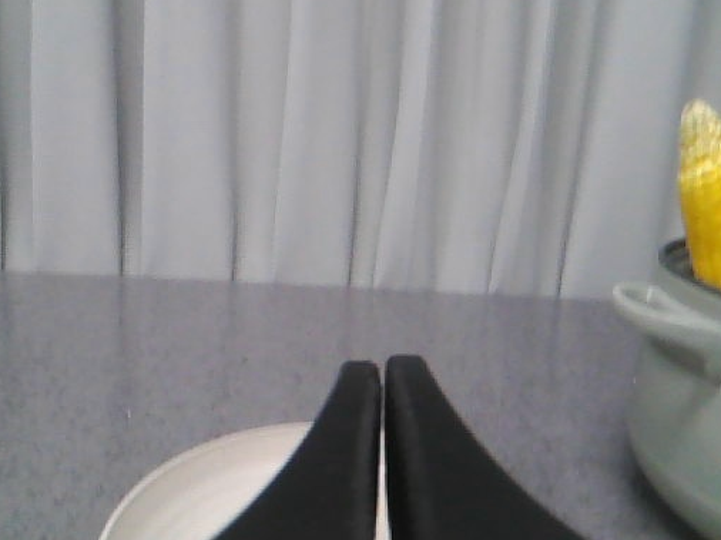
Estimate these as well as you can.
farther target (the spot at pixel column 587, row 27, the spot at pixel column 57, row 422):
The spot at pixel column 587, row 27
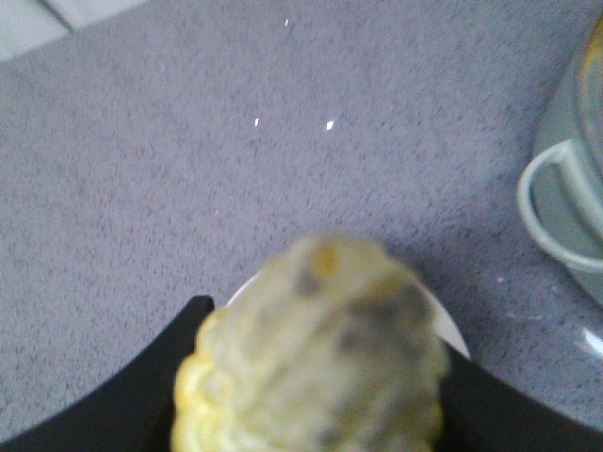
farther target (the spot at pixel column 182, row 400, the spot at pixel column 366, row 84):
The spot at pixel column 366, row 84
